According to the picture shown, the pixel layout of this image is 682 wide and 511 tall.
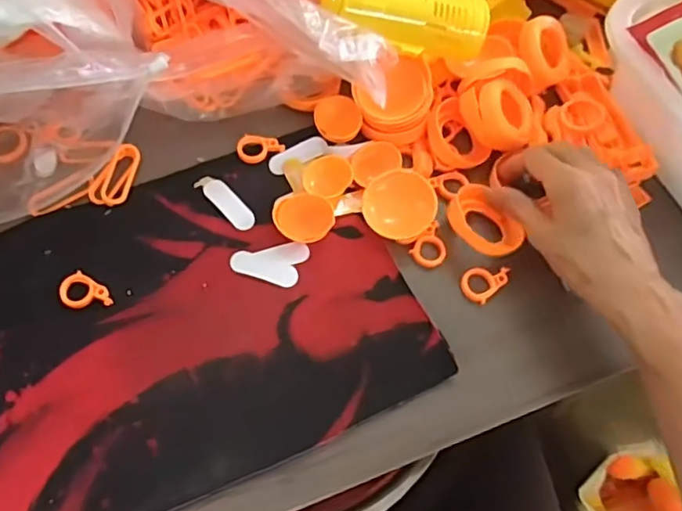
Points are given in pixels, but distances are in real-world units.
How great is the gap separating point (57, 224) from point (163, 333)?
4.87 inches

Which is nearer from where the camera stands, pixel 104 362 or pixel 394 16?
pixel 104 362

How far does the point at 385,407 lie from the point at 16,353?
25.3 centimetres

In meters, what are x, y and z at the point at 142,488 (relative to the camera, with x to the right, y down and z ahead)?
(-0.123, 0.144, 0.348)

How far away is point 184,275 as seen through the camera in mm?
404

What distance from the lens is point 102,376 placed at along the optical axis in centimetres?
36.9

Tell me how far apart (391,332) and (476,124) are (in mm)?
179

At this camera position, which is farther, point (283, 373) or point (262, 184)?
point (262, 184)

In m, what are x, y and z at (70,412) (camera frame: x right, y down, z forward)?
(-0.176, 0.102, 0.358)

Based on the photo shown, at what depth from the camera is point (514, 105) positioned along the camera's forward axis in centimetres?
46.7

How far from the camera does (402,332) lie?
0.41m

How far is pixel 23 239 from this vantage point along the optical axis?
403 mm

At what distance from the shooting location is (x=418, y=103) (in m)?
0.45

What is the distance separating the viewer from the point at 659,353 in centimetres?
35.0

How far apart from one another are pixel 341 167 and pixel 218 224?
0.11 meters

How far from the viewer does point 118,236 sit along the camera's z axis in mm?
412

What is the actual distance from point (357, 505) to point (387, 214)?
0.969ft

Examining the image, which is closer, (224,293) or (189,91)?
(224,293)

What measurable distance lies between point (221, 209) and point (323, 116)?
0.383 feet

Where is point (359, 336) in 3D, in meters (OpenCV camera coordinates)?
(0.012, 0.056, 0.401)

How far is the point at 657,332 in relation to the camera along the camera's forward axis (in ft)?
1.15
